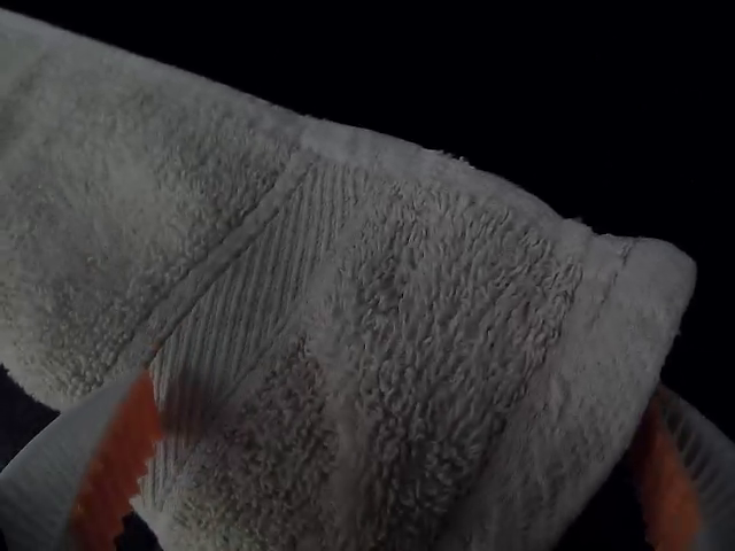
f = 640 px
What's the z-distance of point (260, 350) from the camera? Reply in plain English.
The z-distance from the camera to point (260, 350) is 0.120 m.
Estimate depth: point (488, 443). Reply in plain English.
Point (488, 443) appears at a camera distance of 0.100 m.
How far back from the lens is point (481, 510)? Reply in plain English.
The estimated depth of point (481, 510) from the camera is 0.098 m.
